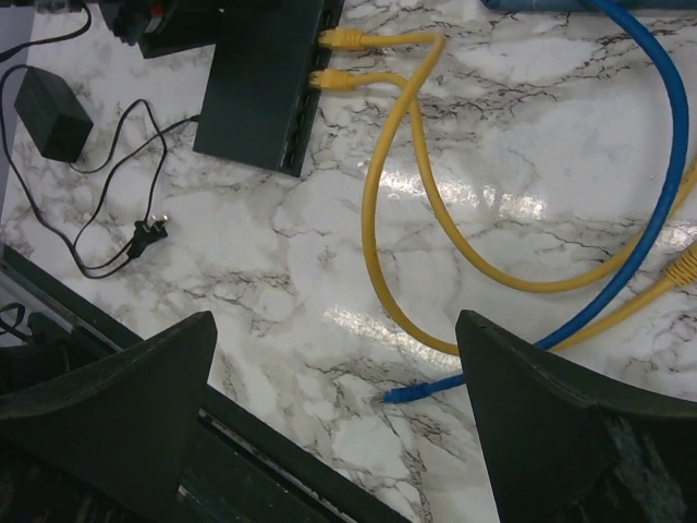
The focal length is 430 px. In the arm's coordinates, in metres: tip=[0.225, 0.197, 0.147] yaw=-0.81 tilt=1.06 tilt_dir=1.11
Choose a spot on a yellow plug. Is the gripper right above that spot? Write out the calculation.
Yellow plug: pixel (342, 38)
Spot straight below the gripper: (456, 311)
Gap right in the image ≈ -0.064 m
Gap up in the image ≈ 0.187 m
Image right, in the arm's axes = (cos(yaw), sin(yaw)) = (cos(-0.81), sin(-0.81)) = (0.689, -0.724)
Image up, in the arm's axes = (-sin(yaw), cos(yaw)) = (0.724, 0.689)
Move = gap right × image right + gap up × image up = -0.064 × (0.689, -0.724) + 0.187 × (0.724, 0.689) = (0.091, 0.175) m
New position = tip + move = (0.225, 0.197) + (0.091, 0.175) = (0.316, 0.372) m
Distance to move = √(0.091² + 0.175²) = 0.197 m
Lined up (within 0.02 m)? 0.197 ≥ 0.02, so no
